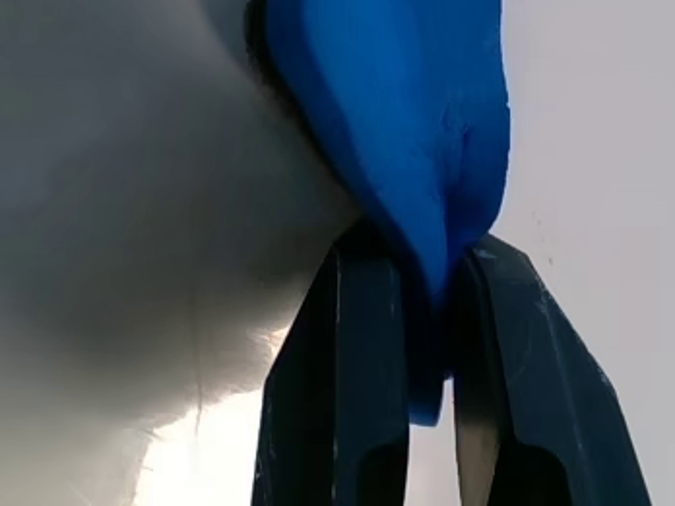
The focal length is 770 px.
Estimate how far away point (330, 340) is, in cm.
9.1
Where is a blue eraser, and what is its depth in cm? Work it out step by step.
Pixel: (402, 53)
Edges: (326, 160), (502, 53)
Span in the image = sqrt((502 - 326)**2 + (160 - 53)**2) = 206 px
Actual span ~ 2.9 cm
Distance from the camera = focal length * actual span / span in the image = 770 * 2.9 / 206 = 10.8 cm
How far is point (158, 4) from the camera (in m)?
0.11
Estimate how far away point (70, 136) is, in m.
0.11
